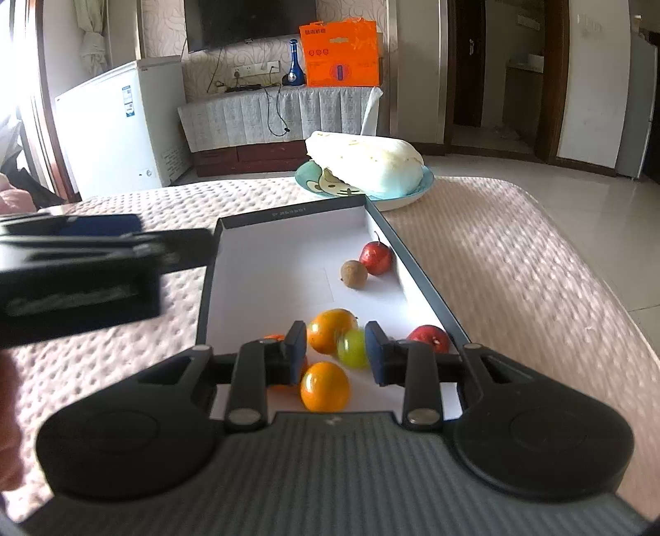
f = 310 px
Q1. i need to know: does the blue plate at (413, 192) go farther from the camera or closer to the camera when it's moved to the brown fruit at (354, 274)?
A) closer
B) farther
A1. A

Q2. Which way, up or down in the image, would the red fruit at (376, 259) have to slide to end up at the green fruit at (354, 349)?
A) down
B) up
A2. A

Q3. If a person carried the box at (289, 211) to the green fruit at (354, 349), would they be moving it farther from the camera or closer to the camera?
A) closer
B) farther
A3. A

Q4. For the green fruit at (354, 349) to reach the blue plate at (413, 192), which vertical direction in the image does it need to move?
A) down
B) up
A4. B

Q5. Does the brown fruit at (354, 274) measure less than 0.06 m in width?
A) No
B) Yes
A5. B

